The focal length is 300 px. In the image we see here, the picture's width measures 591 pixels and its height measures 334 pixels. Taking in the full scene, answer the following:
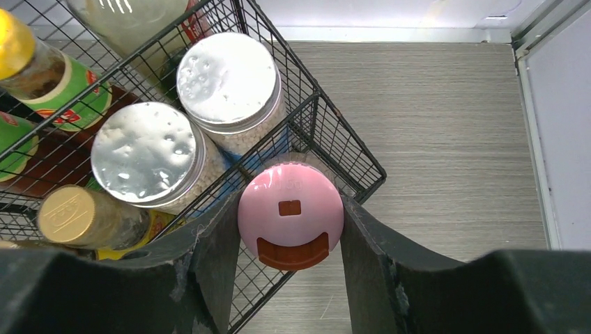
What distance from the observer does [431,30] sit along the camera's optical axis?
39.1cm

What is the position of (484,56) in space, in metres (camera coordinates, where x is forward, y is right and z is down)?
(0.377, 0.236, -0.141)

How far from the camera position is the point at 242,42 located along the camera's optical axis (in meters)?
0.170

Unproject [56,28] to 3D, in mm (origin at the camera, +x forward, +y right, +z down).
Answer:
(380, -306, -177)

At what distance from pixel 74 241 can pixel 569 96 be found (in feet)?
1.602

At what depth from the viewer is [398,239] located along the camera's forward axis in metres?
0.090

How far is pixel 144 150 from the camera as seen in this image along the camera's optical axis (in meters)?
0.158

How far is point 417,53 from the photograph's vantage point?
1.242 feet

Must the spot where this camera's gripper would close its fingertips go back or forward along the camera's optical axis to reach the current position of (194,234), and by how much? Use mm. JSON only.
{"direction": "back", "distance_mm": 58}

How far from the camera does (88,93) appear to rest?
0.160 metres

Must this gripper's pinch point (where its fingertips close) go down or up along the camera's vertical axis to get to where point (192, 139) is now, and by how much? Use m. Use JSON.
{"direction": "up", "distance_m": 0.032}

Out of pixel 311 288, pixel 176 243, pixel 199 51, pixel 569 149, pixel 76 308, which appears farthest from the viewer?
pixel 569 149

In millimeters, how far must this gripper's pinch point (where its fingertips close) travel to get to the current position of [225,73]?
80

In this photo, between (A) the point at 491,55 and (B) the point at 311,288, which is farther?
(A) the point at 491,55

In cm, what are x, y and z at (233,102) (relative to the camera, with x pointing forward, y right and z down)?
(16.2, -3.4, -3.5)

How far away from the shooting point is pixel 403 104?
362mm

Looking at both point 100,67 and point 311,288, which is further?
point 100,67

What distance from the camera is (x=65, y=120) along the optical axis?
6.83 inches

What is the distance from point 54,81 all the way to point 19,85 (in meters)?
0.014

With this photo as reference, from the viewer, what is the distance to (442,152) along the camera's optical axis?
347 millimetres

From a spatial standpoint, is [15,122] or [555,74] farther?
[555,74]

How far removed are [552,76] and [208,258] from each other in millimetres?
468

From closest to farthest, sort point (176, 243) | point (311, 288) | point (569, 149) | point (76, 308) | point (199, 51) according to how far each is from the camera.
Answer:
point (76, 308) → point (176, 243) → point (199, 51) → point (311, 288) → point (569, 149)

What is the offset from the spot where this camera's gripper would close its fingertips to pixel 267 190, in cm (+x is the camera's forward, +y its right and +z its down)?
(-1.7, -1.0, -0.7)

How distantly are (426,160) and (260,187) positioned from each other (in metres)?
0.269

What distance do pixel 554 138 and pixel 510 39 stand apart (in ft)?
0.463

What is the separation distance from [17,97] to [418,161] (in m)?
0.343
